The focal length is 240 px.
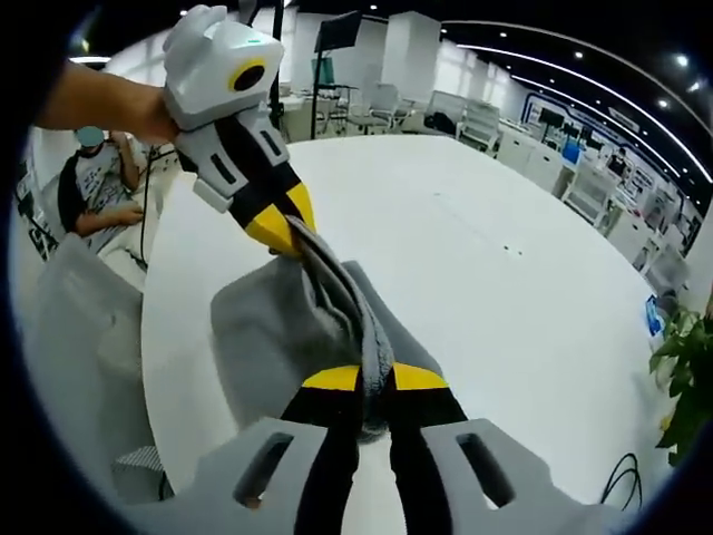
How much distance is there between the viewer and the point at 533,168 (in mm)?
1997

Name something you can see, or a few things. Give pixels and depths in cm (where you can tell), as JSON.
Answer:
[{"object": "seated person", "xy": [101, 184]}, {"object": "towel", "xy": [279, 329], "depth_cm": 22.1}]

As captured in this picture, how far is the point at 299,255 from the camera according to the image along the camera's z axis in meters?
0.179

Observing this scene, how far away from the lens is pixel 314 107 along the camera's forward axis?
5.303 ft

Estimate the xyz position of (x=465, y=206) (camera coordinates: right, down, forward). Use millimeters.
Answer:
(215, -120, 475)

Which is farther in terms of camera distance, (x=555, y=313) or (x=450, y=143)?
(x=450, y=143)

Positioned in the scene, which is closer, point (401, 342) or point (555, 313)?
point (401, 342)

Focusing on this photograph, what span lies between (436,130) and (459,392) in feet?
9.099

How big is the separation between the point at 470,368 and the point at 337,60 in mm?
5135

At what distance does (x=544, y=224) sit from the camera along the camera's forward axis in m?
0.484

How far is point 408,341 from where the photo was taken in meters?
0.203

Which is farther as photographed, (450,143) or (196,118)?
(450,143)

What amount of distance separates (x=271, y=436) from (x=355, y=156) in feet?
2.223

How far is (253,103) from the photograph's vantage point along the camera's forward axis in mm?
141

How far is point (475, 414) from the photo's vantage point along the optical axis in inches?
7.08

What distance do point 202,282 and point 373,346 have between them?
275 mm

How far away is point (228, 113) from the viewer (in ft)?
0.422

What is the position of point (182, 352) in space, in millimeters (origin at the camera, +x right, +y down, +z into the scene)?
(-209, 103, 190)
